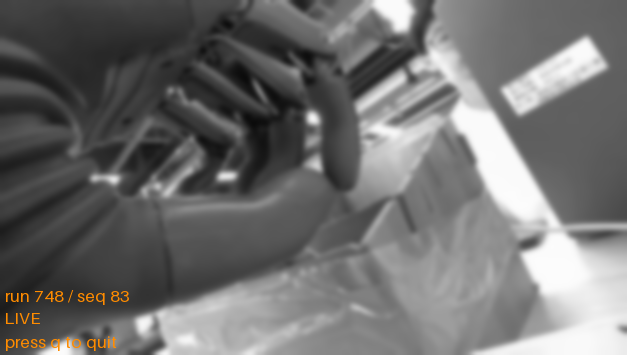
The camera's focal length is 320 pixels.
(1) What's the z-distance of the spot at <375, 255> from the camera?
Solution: ~109 mm
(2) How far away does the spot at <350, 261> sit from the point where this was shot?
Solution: ~114 mm
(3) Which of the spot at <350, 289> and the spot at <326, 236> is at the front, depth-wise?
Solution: The spot at <350, 289>
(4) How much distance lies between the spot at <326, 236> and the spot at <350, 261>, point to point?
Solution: ~50 mm
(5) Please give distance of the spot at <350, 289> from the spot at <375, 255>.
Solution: ~18 mm
